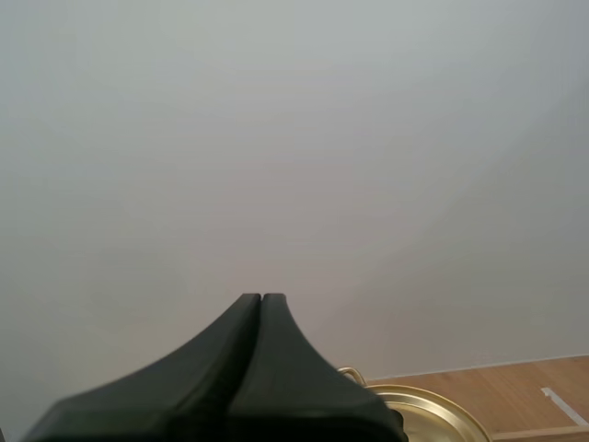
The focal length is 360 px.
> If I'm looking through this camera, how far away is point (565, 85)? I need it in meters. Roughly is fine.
Roughly 0.45 meters from the viewpoint.
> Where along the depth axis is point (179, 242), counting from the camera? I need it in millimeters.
484 millimeters from the camera.
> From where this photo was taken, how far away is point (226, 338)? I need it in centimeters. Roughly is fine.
The depth is 8 centimeters.
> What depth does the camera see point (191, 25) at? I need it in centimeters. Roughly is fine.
It's 40 centimeters away.
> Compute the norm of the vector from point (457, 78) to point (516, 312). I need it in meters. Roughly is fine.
Close to 0.35 meters.
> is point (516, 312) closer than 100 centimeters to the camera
Yes.
